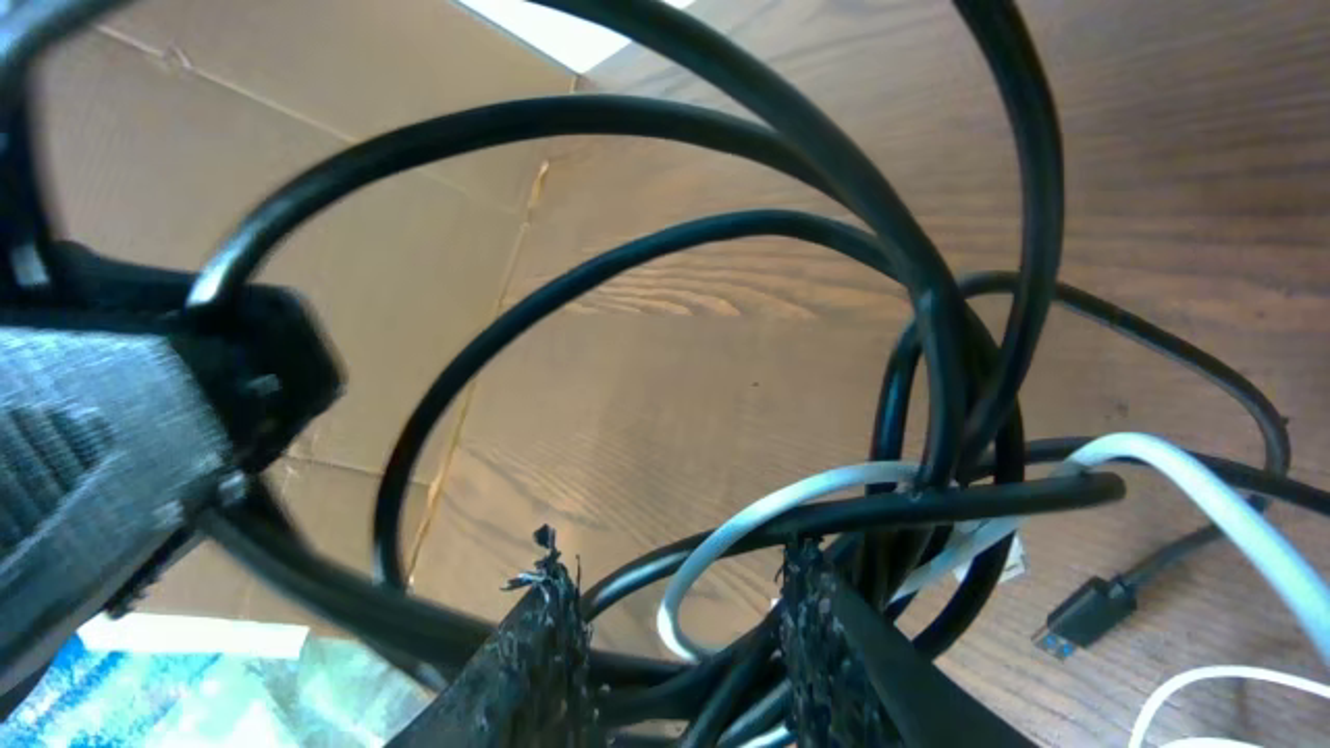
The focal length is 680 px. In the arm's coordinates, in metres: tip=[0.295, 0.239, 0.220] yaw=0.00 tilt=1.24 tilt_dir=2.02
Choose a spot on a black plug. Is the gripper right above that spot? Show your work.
Black plug: pixel (1096, 609)
Spot straight below the gripper: (1225, 732)
Gap right in the picture ≈ -0.023 m
Gap up in the picture ≈ 0.041 m
Picture right, in the arm's axes = (cos(yaw), sin(yaw)) = (cos(0.00), sin(0.00)) = (1.000, 0.000)
Picture up, in the arm's axes = (-sin(yaw), cos(yaw)) = (0.000, 1.000)
Move = gap right × picture right + gap up × picture up = -0.023 × (1.000, 0.000) + 0.041 × (0.000, 1.000) = (-0.023, 0.041) m
New position = tip + move = (0.295, 0.239) + (-0.023, 0.041) = (0.272, 0.280) m
Length of the move = √((-0.023)² + 0.041²) = 0.047 m
Lined up (within 0.02 m)? 0.047 ≥ 0.02, so no
